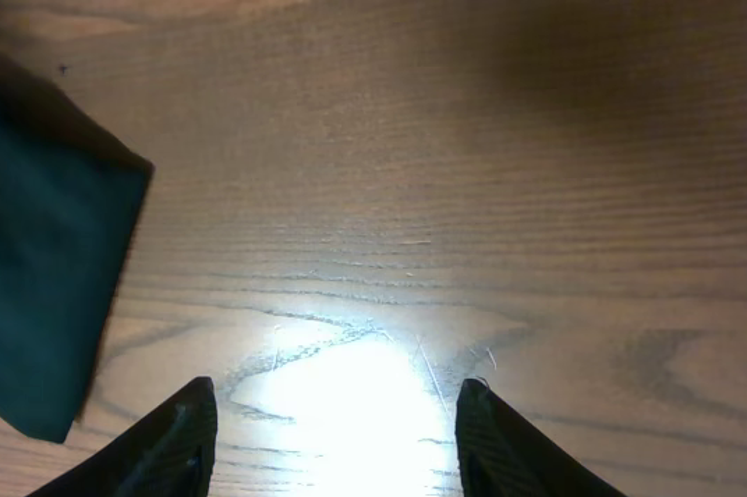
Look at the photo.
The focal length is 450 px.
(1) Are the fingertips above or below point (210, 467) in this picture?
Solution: Above.
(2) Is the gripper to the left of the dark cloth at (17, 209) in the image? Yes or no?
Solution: No.
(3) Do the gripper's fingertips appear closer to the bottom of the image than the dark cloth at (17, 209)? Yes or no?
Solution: Yes.
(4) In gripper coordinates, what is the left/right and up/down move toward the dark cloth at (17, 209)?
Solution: Left 19.9 centimetres; down 2.2 centimetres.
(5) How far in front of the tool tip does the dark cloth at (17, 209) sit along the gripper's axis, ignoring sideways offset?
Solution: About 18.9 centimetres.
